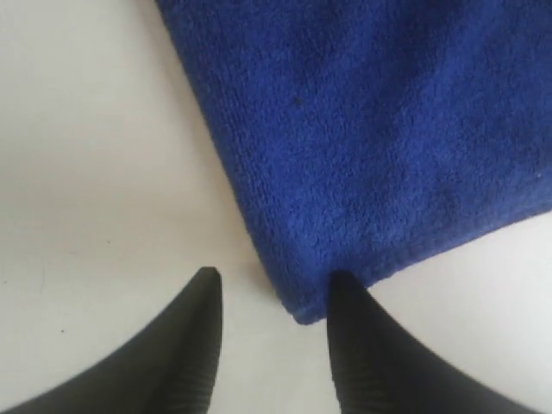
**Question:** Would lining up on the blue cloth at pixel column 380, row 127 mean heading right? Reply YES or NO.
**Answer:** YES

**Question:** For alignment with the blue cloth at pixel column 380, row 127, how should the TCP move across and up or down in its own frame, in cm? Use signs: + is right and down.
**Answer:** (3.5, -4.2)

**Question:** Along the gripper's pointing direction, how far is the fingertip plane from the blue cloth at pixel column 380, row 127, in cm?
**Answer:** 3.2

